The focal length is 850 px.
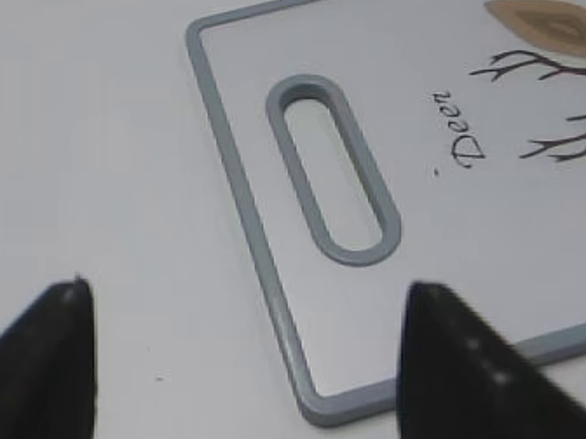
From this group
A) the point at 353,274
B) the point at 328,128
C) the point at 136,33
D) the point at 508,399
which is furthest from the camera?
the point at 136,33

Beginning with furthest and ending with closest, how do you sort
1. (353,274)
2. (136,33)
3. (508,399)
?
1. (136,33)
2. (353,274)
3. (508,399)

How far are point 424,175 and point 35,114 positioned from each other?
20.1 cm

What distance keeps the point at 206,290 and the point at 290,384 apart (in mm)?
55

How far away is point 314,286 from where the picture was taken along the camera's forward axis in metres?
0.376

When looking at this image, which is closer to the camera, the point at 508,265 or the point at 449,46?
the point at 508,265

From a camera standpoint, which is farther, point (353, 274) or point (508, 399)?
point (353, 274)

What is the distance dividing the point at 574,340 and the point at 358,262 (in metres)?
0.090

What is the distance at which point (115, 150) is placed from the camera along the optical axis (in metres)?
0.422

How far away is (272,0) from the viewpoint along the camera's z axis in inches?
18.49

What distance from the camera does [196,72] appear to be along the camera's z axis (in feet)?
1.465

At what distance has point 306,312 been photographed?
0.369 m

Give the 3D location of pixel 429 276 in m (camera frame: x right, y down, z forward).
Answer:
(0.058, 0.024, 0.377)

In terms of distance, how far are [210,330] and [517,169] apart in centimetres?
15.9

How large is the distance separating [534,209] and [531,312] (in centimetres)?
5.0

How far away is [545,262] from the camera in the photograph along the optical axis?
1.245ft

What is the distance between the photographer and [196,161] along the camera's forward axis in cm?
41.7

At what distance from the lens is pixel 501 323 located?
365 mm

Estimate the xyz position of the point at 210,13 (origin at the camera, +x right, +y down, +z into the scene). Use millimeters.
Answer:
(-47, -117, 473)

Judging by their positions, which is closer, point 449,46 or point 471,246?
point 471,246

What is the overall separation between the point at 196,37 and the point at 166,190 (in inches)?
3.98

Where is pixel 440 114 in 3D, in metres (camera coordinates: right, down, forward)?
(0.072, -0.052, 0.424)

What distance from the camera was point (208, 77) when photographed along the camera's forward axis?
1.458 ft
